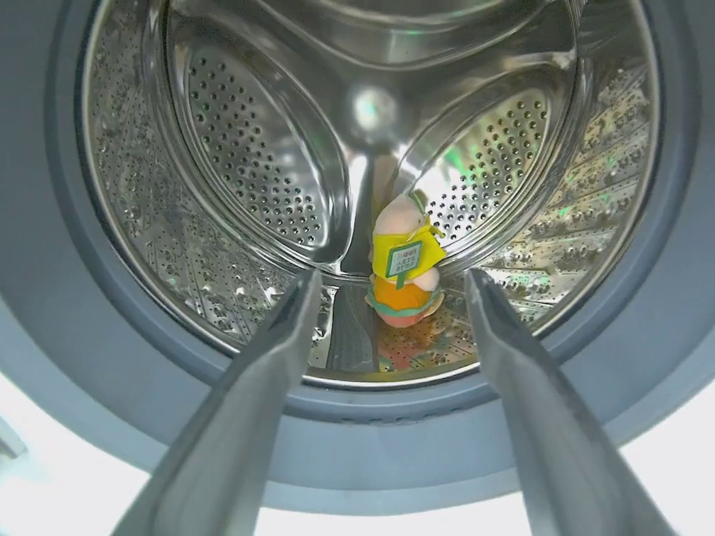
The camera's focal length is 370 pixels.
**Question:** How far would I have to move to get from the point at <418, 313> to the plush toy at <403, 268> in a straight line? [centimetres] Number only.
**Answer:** 7.0

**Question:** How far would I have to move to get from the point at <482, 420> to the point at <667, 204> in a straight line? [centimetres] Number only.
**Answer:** 16.5

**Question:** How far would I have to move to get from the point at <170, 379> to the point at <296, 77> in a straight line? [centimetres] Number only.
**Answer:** 36.5

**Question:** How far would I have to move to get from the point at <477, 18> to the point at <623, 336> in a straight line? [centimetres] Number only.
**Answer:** 37.9

